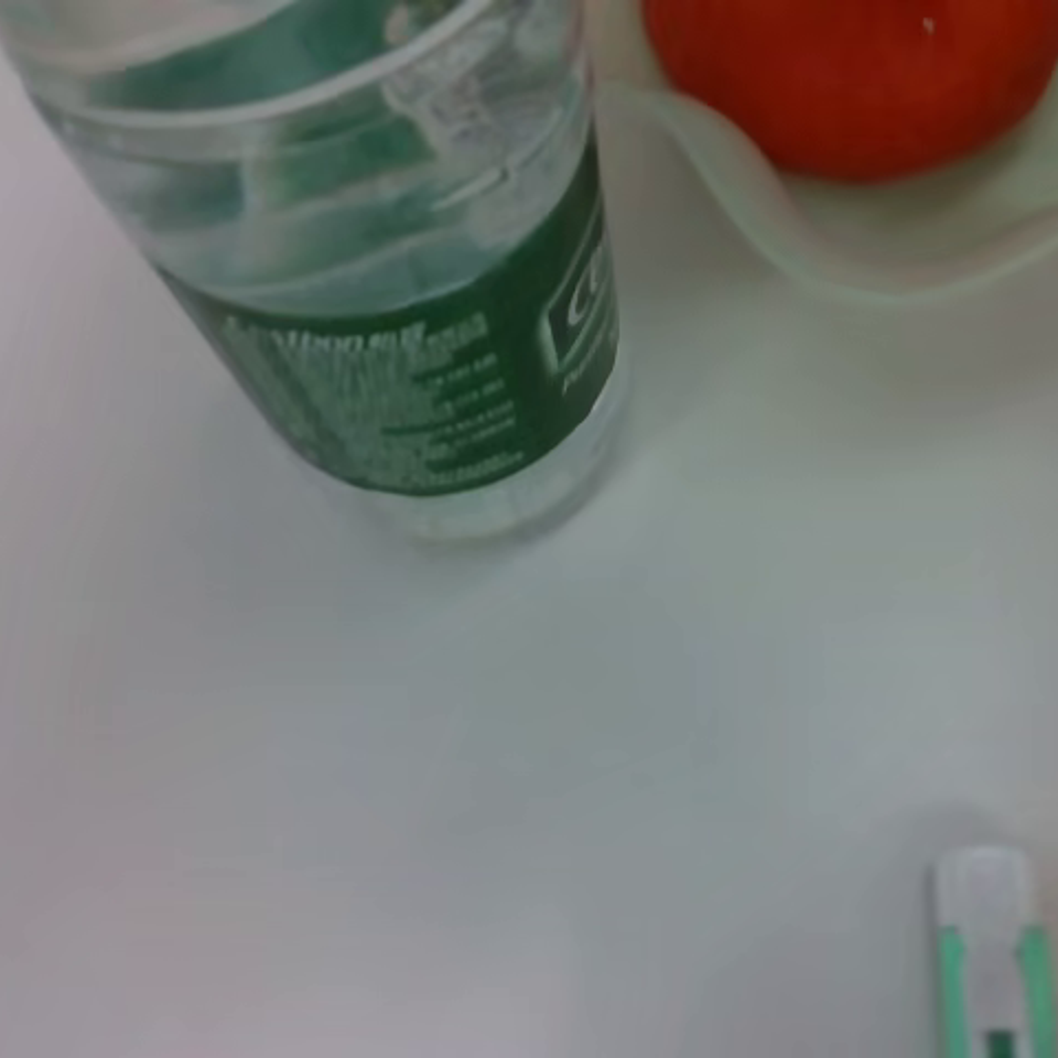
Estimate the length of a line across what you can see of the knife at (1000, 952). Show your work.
Real size ≈ 1.6 cm
Edge pixels: (937, 956), (1049, 950)
Size in the image = √((1049 − 937)² + (956 − 950)²) = 112 px
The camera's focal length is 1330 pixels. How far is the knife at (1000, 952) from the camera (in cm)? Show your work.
Distance from the camera = focal length × real size / size in the image = 1330 × 1.6 / 112 = 19.0 cm
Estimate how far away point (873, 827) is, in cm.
21.2
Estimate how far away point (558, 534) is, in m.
0.23
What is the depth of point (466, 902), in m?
0.21
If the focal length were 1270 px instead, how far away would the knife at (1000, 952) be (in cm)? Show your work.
Distance from the camera = focal length × real size / size in the image = 1270 × 1.6 / 112 = 18.1 cm
